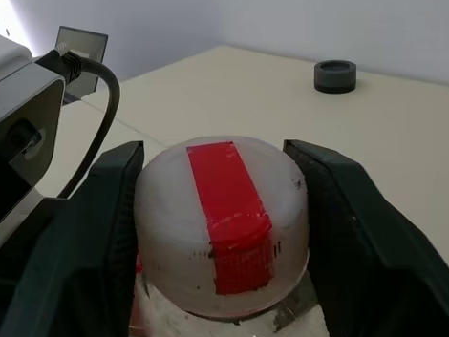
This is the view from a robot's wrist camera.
Q: In a left-to-right scan of the image, is the black round cap @ column 334, row 74 met after or before the midpoint?
A: After
Q: Would the black round cap @ column 334, row 74 be cut away before the middle if you cropped the photo bit by bit from its right side?
A: Yes
